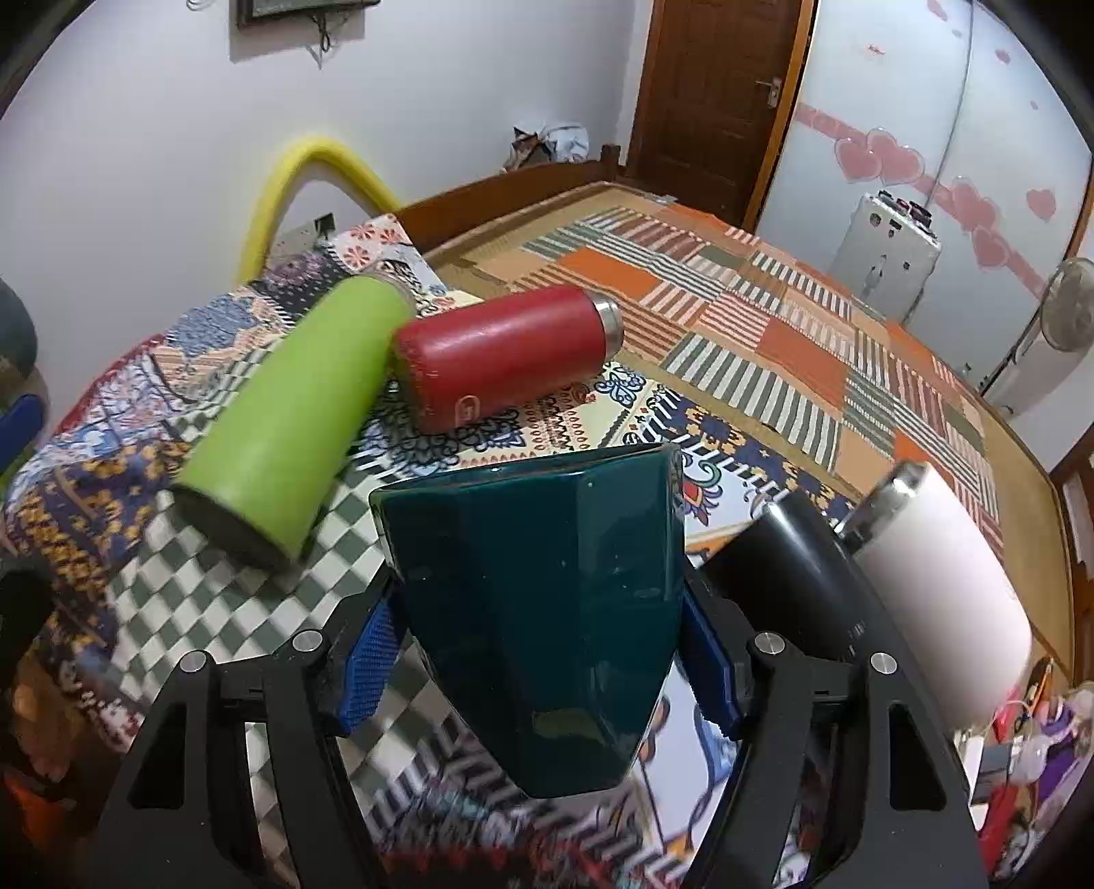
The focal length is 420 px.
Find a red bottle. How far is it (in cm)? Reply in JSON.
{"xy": [472, 362], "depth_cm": 19.3}
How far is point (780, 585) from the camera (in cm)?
12.3
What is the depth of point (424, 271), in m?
0.586
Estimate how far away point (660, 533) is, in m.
0.078
